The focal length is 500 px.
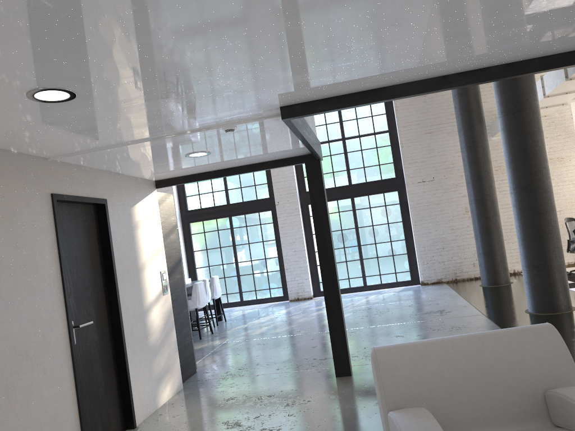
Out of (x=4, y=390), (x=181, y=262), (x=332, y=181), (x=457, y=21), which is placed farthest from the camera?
(x=332, y=181)

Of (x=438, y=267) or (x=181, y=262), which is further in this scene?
(x=438, y=267)

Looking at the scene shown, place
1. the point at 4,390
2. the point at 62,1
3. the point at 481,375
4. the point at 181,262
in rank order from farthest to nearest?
1. the point at 181,262
2. the point at 4,390
3. the point at 481,375
4. the point at 62,1

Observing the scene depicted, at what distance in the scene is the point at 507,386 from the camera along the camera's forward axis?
2486 millimetres

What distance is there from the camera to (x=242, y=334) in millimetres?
8157

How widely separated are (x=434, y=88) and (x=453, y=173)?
8.45 metres

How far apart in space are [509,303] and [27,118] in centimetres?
702

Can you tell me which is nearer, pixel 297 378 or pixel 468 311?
pixel 297 378

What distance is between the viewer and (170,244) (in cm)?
583

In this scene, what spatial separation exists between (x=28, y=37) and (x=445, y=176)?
10.3 meters

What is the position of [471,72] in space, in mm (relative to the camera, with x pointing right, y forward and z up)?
(1108, 2991, 908)

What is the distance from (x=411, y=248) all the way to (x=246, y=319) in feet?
13.7

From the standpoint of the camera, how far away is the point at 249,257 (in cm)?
1215

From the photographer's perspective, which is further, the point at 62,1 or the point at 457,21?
the point at 457,21

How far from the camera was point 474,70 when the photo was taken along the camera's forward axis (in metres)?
2.99

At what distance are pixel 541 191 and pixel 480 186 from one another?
10.2 ft

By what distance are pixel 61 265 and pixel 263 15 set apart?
261cm

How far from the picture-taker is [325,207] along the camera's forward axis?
5.02m

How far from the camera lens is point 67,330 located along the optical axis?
3631mm

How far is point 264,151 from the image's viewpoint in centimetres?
466

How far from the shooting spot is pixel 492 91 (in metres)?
10.9

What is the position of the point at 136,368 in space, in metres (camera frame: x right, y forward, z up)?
(-1.37, 4.51, -1.32)

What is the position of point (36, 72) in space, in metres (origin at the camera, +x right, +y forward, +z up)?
(-1.06, 2.11, 0.64)
